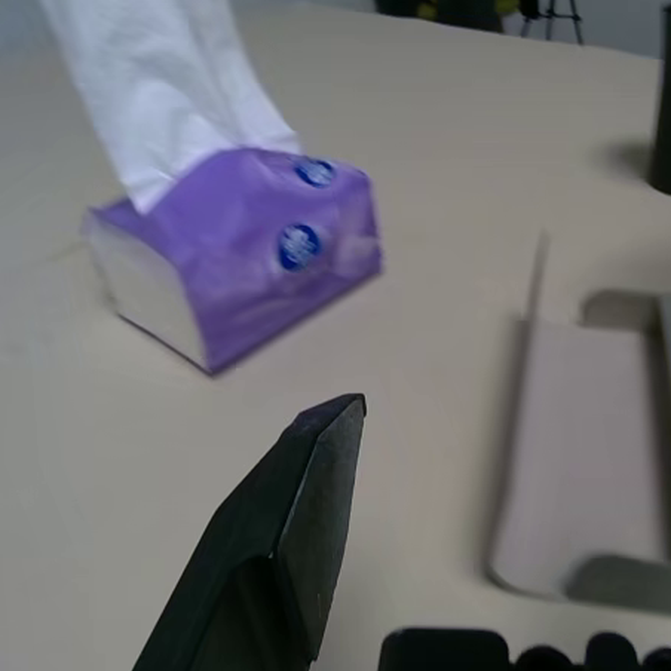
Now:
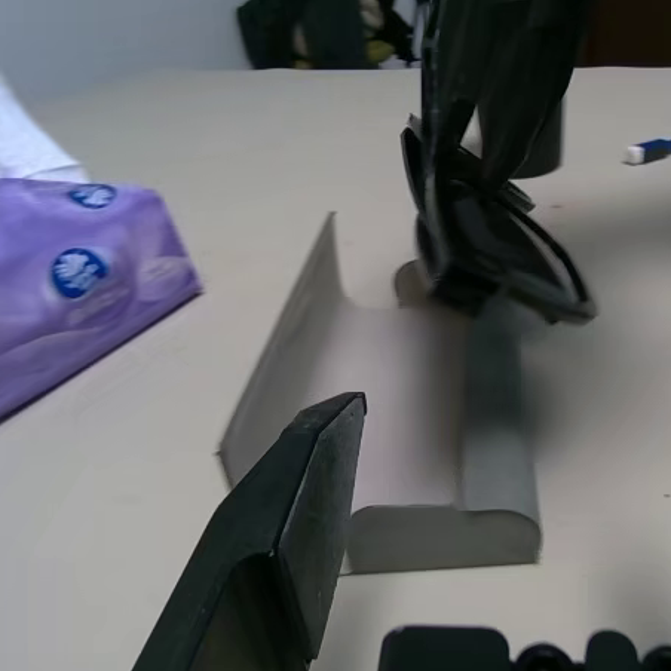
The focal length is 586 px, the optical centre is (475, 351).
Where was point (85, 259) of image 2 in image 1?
[306, 235]
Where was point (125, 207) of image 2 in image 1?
[341, 187]
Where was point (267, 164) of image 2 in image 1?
[425, 133]
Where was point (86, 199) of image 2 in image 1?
[311, 177]
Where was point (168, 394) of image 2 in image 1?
[367, 376]
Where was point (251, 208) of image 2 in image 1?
[416, 183]
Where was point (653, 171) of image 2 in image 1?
out of view
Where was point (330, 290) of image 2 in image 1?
[530, 305]
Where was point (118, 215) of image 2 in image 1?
[335, 196]
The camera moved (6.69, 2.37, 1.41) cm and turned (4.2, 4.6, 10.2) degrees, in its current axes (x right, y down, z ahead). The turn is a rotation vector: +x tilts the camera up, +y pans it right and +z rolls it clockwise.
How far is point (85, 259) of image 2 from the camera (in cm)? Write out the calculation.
In image 1: (306, 235)
Lens distortion: small
With the camera's turn undone = (306, 235) rotated by (-4.2, -4.6, -10.2) degrees = (241, 313)
Shift in x = 241 - 85 = 156 px
Pixels from centre = 241 - 475 = -234 px
Depth = (focal length · move right - pixels from centre · move ahead) / shift = (586 · 6.69 - (-234) · 1.41) / 156 = (3920.34 - (-329.94)) / 156 = 4250.28 / 156 = 27.2 cm
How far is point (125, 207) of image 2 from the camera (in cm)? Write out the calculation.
In image 1: (341, 187)
Lens distortion: small
With the camera's turn undone = (341, 187) rotated by (-4.2, -4.6, -10.2) degrees = (270, 259)
Shift in x = 270 - 125 = 145 px
Pixels from centre = 270 - 475 = -205 px
Depth = (focal length · move right - pixels from centre · move ahead) / shift = (586 · 6.69 - (-205) · 1.41) / 145 = (3920.34 - (-289.05)) / 145 = 4209.39 / 145 = 29.0 cm
